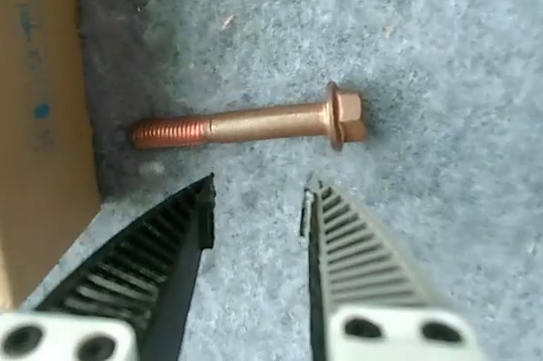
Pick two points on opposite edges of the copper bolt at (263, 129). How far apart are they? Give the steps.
Real size ≈ 6.2 cm
Edge pixels: (177, 147), (362, 110)
Size in pixels = √((362 - 177)² + (147 - 110)²) = 189 px
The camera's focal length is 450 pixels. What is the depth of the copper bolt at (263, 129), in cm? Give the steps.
Distance from the camera = focal length · real size / size in pixels = 450 · 6.2 / 189 = 14.8 cm
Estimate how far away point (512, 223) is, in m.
0.14
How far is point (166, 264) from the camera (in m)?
0.10
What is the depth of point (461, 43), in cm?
12.5
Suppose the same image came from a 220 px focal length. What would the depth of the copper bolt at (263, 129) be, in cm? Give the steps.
Distance from the camera = focal length · real size / size in pixels = 220 · 6.2 / 189 = 7.2 cm
